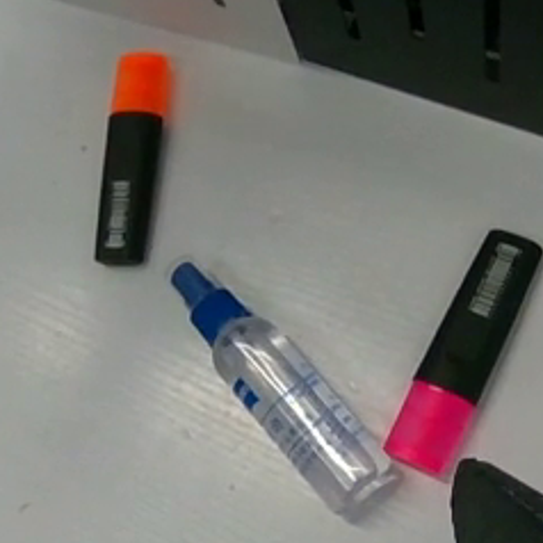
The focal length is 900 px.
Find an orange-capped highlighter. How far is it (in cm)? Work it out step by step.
Location: (144, 74)
Edges: (116, 263), (147, 53)
Apparent size = sqrt((147 - 116)**2 + (263 - 53)**2) = 212 px
Real size ~ 10.5 cm
Depth = focal length * real size / apparent size = 900 * 10.5 / 212 = 44.6 cm
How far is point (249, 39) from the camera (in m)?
0.42
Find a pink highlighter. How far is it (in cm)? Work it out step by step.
Location: (464, 354)
Edges: (413, 465), (516, 236)
Apparent size = sqrt((516 - 413)**2 + (465 - 236)**2) = 251 px
Real size ~ 10.3 cm
Depth = focal length * real size / apparent size = 900 * 10.3 / 251 = 36.9 cm
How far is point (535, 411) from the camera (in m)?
0.36
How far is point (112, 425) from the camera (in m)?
0.41
